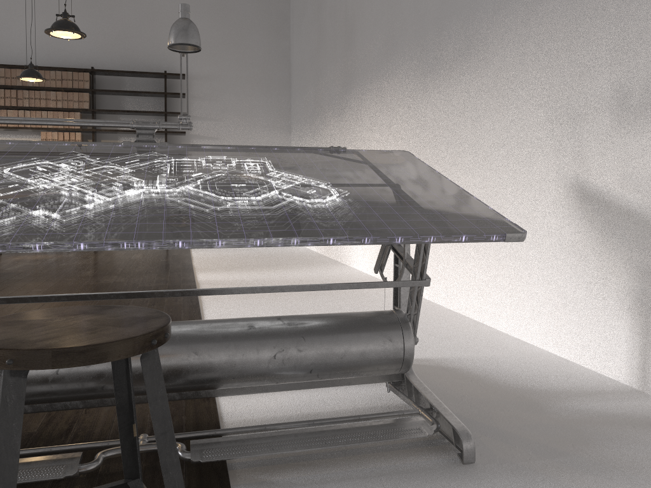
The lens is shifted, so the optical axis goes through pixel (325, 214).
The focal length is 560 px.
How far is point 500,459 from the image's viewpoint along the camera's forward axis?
5.10 ft

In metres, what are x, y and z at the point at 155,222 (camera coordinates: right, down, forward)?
(-0.42, 0.02, 1.40)

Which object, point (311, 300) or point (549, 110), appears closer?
point (549, 110)

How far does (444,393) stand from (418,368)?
0.30m

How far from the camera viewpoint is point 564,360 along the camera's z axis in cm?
248

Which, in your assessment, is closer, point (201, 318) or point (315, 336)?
point (315, 336)

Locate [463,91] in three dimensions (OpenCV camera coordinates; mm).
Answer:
(831, -745, 3397)

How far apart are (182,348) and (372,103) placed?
12.5 ft

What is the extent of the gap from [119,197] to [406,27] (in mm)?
3232

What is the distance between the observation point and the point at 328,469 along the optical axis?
150 cm

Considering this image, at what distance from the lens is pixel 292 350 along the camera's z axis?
160 cm

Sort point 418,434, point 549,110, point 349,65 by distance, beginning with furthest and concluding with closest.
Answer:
point 349,65 → point 549,110 → point 418,434

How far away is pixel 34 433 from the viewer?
1710 millimetres

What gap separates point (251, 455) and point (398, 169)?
1109 millimetres

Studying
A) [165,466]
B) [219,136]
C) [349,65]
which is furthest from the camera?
[219,136]

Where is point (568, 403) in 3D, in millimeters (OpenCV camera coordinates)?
(848, 662, 1969)

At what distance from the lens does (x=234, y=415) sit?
1.86 m

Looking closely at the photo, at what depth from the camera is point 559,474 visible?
57.8 inches

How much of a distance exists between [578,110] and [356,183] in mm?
1184

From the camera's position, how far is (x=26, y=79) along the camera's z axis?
6.45 metres

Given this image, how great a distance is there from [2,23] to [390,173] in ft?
25.3

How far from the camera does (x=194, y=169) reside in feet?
6.10
